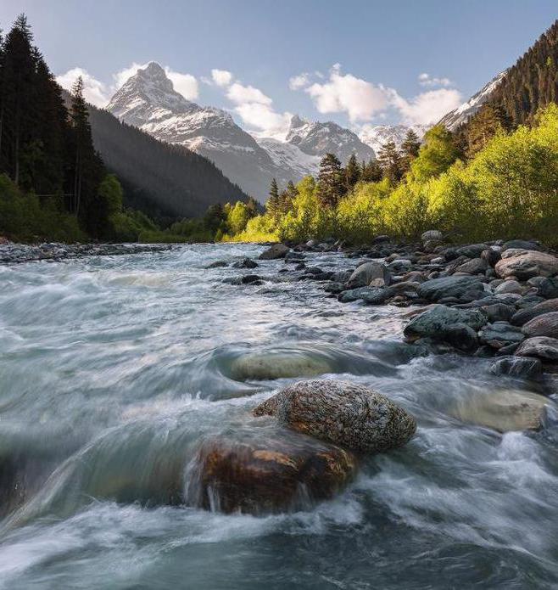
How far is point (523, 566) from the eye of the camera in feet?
8.57

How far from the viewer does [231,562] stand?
2.65m

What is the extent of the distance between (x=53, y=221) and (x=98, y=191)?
875 inches

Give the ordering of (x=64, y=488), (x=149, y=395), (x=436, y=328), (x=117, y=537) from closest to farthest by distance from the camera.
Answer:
(x=117, y=537) → (x=64, y=488) → (x=149, y=395) → (x=436, y=328)

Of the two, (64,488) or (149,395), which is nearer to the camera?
(64,488)

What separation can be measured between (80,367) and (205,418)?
10.1 ft

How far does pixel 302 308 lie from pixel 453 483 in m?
6.58

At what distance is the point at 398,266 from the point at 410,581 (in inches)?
525

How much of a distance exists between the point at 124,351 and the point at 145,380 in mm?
1595

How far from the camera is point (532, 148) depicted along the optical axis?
20.1 meters

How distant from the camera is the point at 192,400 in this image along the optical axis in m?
5.09

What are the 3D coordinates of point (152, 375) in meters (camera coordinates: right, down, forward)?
(-1.71, 1.08, 5.91)

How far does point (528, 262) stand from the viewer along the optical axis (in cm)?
1055

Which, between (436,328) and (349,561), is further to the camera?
(436,328)

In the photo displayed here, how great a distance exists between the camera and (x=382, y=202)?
40344 millimetres

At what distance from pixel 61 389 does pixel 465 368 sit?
527cm

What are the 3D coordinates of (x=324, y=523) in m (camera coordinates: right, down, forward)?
(0.30, 1.53, 2.94)

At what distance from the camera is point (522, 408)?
4.58m

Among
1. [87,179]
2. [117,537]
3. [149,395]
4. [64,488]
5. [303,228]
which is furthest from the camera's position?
[87,179]

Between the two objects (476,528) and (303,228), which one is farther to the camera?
(303,228)

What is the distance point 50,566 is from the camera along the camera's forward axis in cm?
266

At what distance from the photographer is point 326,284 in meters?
13.2

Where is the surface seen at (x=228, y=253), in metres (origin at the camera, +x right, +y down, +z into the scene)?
(-3.41, -2.81, 29.72)
